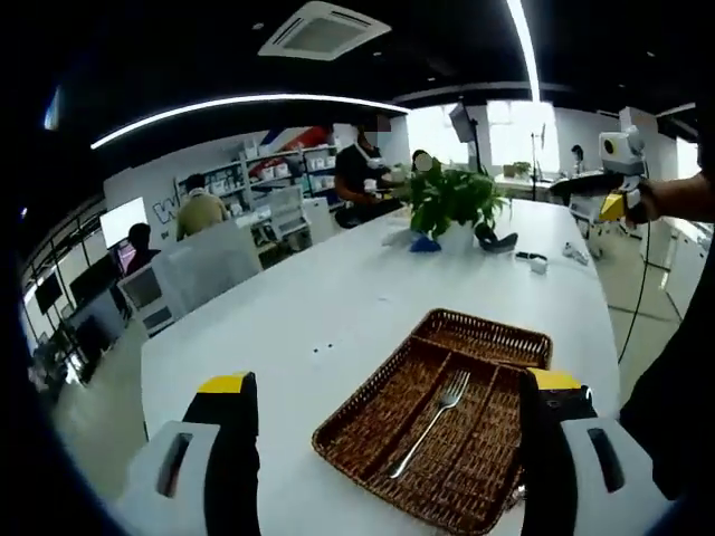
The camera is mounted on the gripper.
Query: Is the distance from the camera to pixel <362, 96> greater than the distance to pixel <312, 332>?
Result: Yes.
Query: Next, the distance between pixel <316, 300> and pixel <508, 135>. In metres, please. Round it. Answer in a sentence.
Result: The 3D distance between pixel <316, 300> and pixel <508, 135> comes to 5.51 m.
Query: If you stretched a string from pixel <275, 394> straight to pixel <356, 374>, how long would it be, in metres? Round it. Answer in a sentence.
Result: The distance from pixel <275, 394> to pixel <356, 374> is 0.16 m.
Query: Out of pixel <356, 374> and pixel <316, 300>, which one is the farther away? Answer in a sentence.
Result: Given pixel <356, 374> and pixel <316, 300>, the farther one from the lens is pixel <316, 300>.
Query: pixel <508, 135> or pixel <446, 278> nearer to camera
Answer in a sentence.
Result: Depth-wise, of pixel <508, 135> and pixel <446, 278>, the nearer is pixel <446, 278>.
